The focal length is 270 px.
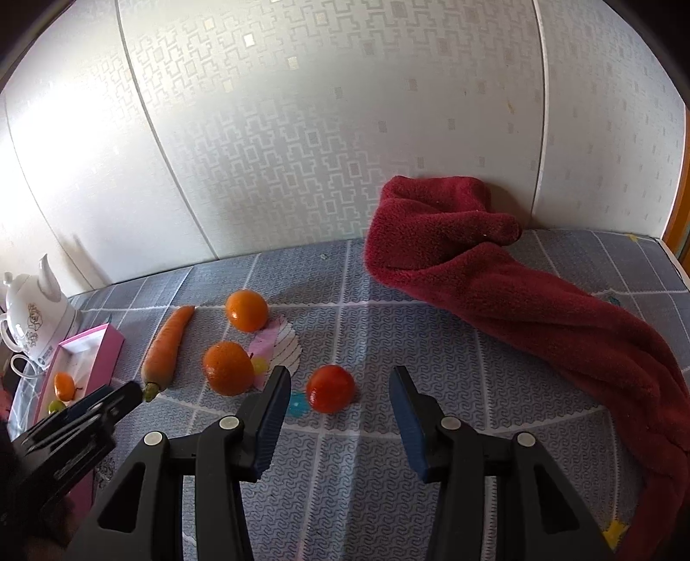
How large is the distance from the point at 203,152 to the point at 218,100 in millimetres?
60

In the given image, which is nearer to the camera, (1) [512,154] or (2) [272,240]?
(1) [512,154]

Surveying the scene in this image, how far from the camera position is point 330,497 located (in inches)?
4.83

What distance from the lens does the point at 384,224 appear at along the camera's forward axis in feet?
0.543

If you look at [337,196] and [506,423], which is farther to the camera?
[337,196]

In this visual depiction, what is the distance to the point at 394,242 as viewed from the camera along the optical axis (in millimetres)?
166

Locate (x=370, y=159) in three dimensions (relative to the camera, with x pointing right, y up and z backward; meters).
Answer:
(0.028, 0.130, -0.217)

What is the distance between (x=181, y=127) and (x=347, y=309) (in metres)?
0.249

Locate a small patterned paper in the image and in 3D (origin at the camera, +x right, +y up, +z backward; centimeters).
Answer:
[280, 345], at (-4.7, -3.5, -20.4)

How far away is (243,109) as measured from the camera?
0.183 metres

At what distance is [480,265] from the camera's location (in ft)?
0.508

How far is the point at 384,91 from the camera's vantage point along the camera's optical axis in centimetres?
16.8

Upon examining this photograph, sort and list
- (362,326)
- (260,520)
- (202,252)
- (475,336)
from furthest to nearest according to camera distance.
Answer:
(202,252), (362,326), (475,336), (260,520)

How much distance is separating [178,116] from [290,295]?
0.222m

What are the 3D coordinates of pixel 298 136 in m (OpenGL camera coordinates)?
(-0.037, 0.149, -0.204)

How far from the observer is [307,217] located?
27.2 centimetres

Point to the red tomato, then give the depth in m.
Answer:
(330, 389), 0.149 m

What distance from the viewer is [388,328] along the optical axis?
19.5 cm

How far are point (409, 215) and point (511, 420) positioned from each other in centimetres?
14.9
